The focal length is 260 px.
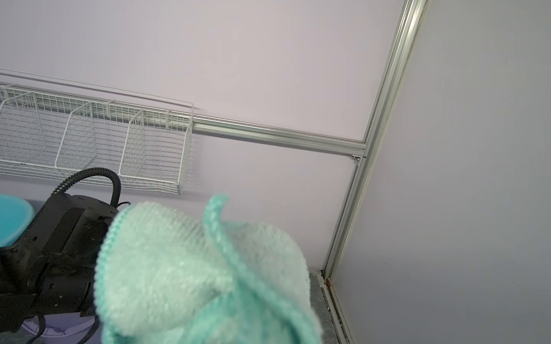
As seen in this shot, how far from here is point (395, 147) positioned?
629 mm

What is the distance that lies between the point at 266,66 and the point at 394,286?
0.55m

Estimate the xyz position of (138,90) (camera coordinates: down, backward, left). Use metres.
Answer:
(-0.178, -0.594, 0.321)

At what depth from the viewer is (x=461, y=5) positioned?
489 mm

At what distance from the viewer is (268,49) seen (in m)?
0.60

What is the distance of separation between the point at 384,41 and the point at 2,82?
0.87 metres

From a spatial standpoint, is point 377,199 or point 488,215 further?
point 377,199

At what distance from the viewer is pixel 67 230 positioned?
0.24 meters

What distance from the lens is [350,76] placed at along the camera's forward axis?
2.138ft

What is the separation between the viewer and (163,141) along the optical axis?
25.87 inches

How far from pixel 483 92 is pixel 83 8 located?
766 millimetres

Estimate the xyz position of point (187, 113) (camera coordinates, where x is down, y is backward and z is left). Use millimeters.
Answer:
(-134, -627, 216)

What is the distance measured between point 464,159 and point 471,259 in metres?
0.15

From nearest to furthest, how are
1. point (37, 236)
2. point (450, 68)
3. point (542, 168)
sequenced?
point (37, 236)
point (542, 168)
point (450, 68)

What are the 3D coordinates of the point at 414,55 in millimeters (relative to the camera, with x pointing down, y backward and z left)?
(-254, -605, -322)

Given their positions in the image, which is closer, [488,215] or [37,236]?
[37,236]

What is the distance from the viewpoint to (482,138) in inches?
16.54

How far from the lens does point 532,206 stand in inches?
13.48

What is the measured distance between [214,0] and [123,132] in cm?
36.7

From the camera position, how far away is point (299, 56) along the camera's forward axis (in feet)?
2.02

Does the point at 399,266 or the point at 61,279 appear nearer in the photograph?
the point at 61,279

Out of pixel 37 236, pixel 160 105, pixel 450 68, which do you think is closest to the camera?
pixel 37 236

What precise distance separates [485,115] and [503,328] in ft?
0.95
